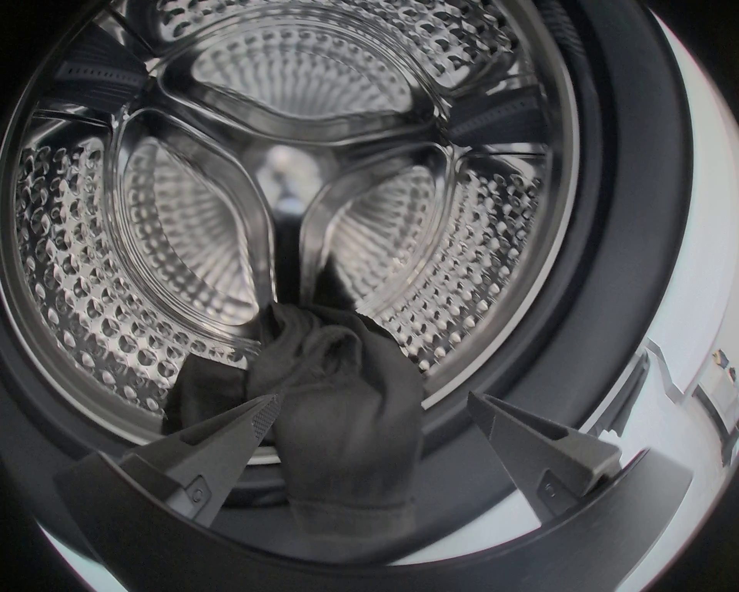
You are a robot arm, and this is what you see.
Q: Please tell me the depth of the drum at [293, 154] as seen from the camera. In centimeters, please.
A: 18.0 centimeters
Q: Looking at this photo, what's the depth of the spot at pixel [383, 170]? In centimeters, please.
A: 22.9 centimeters
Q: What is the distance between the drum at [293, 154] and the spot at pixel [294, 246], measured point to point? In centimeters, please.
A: 10.8 centimeters
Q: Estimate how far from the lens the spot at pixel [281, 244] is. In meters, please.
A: 0.230 meters
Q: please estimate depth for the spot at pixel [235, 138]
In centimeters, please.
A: 15.2 centimeters
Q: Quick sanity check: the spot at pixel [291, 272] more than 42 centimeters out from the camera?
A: no
